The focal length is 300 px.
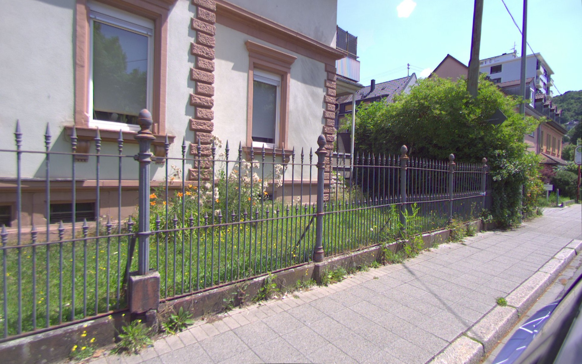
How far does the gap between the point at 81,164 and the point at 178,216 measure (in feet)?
5.67

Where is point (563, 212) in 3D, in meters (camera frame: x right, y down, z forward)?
(12.05, 1.44, 13.15)

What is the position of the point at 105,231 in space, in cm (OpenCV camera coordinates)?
(-293, 82, 484)

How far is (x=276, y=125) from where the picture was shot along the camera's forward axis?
855 centimetres

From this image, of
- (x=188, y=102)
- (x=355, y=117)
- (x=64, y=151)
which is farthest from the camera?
(x=355, y=117)

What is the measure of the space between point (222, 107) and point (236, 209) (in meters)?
2.84

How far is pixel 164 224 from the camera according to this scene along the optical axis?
4665 mm

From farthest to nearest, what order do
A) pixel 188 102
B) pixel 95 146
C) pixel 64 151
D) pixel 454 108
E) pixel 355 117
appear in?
pixel 355 117 > pixel 454 108 > pixel 188 102 > pixel 95 146 > pixel 64 151

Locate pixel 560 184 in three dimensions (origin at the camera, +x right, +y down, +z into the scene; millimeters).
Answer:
(18444, 375, 20322)

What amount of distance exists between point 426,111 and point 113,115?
832 centimetres

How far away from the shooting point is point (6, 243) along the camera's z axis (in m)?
4.20

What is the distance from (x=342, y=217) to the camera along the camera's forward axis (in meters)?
6.63

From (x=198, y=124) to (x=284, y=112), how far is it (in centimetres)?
313

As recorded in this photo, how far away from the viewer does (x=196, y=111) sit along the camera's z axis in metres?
5.89

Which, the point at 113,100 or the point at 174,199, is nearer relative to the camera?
the point at 174,199

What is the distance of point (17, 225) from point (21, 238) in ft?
0.60

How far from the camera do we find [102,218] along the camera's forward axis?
4956 millimetres

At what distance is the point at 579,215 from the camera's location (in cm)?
1268

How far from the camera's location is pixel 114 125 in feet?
17.1

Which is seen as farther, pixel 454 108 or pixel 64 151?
pixel 454 108

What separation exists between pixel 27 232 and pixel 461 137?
9.96 meters

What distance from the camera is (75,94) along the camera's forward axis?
15.3 ft

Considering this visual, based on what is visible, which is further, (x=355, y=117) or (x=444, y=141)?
(x=355, y=117)
